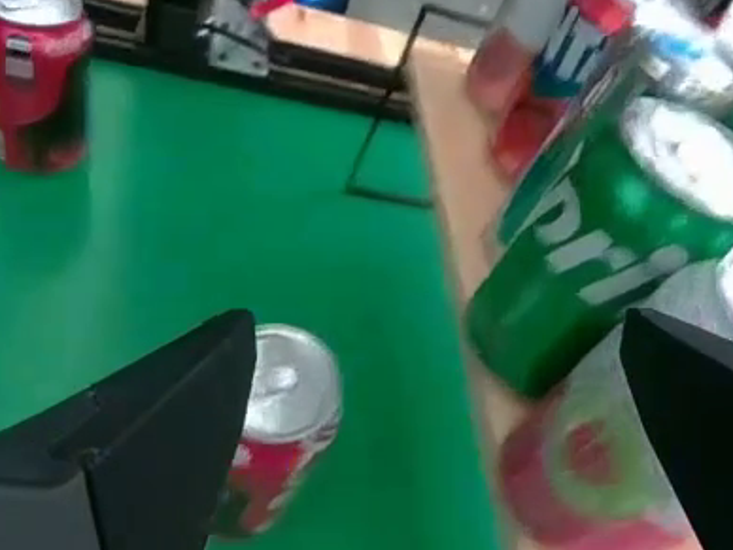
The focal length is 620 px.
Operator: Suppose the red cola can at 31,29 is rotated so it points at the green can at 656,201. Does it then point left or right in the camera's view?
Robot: Right.
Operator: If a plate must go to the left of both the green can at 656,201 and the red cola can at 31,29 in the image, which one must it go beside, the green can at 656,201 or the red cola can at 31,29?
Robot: The red cola can.
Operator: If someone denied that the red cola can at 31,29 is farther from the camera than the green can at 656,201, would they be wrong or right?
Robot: Wrong.
